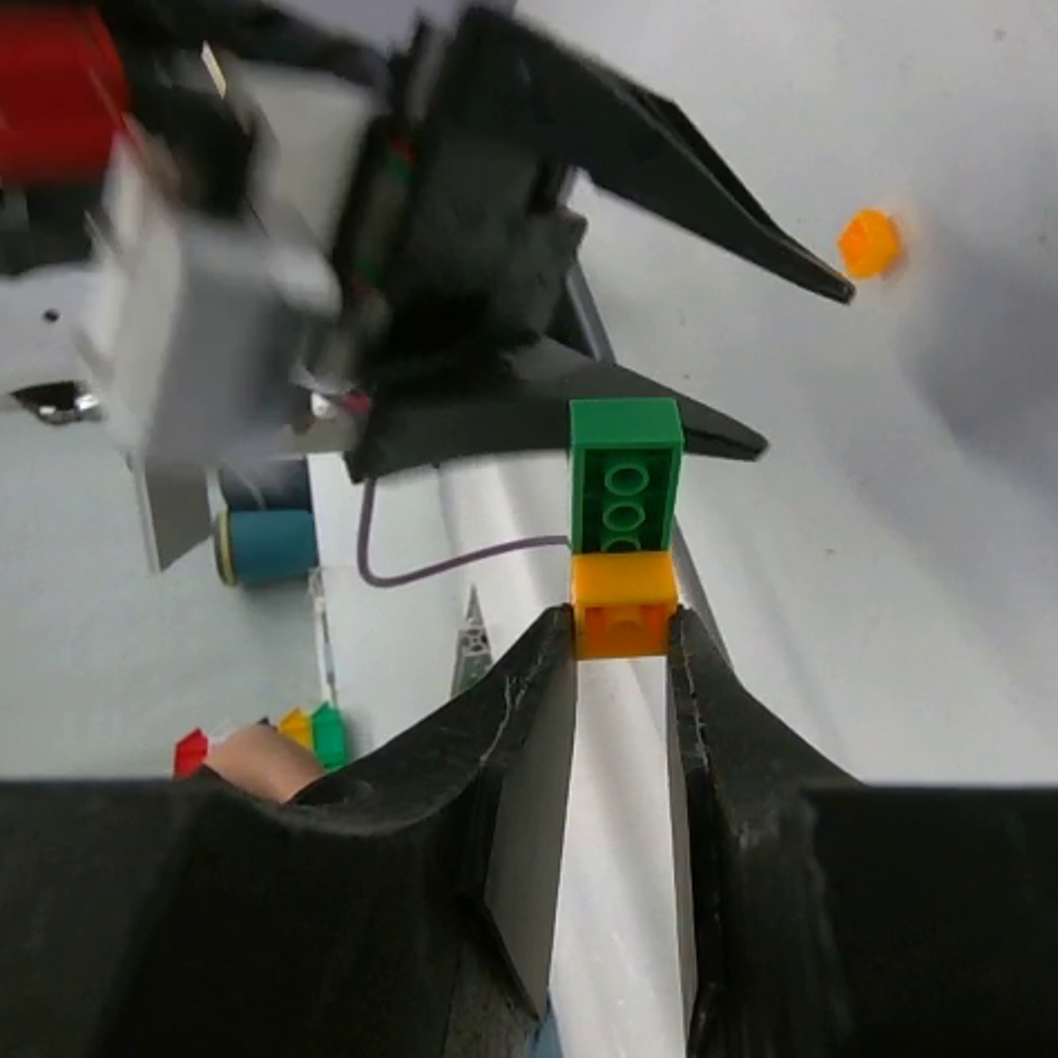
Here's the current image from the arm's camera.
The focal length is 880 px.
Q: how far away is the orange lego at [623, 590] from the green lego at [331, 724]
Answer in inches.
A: 94.2 in
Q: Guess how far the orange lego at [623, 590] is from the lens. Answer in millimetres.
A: 136 mm
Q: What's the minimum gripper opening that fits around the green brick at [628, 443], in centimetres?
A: 1.5 cm
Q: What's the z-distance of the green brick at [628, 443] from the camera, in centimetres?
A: 12.2 cm
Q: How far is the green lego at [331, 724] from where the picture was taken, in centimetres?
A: 231.0 cm
